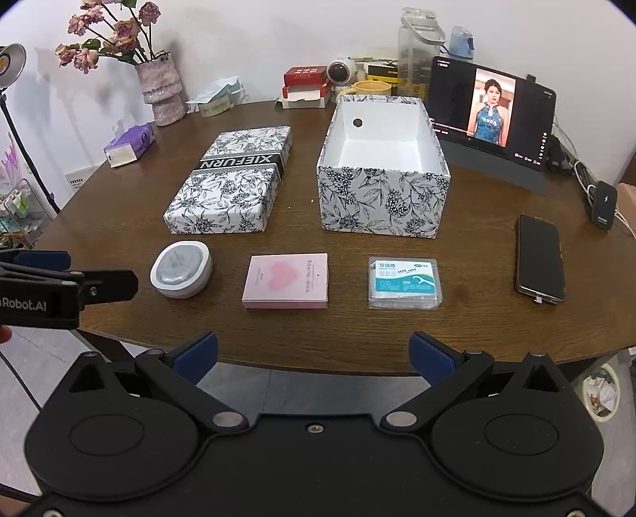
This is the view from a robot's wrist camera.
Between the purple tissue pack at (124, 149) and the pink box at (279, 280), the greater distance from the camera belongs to the purple tissue pack.
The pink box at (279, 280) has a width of 9.3 cm.
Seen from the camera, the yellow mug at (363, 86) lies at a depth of 64.1 cm.
